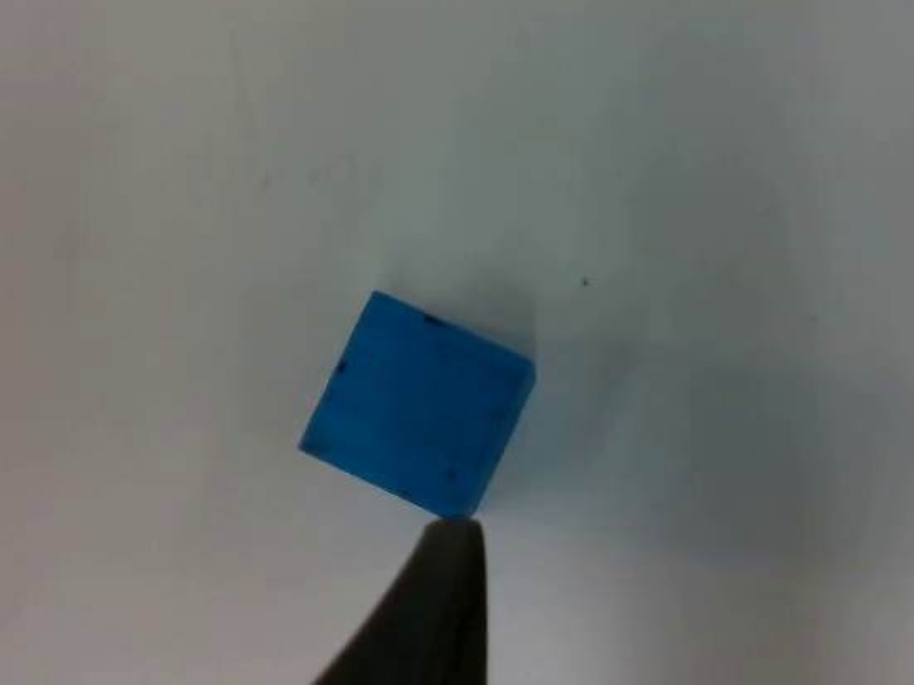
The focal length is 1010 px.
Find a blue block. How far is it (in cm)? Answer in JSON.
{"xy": [418, 410], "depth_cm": 28.0}
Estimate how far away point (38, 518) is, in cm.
33.2
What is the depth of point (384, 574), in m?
0.323
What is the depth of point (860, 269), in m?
0.328
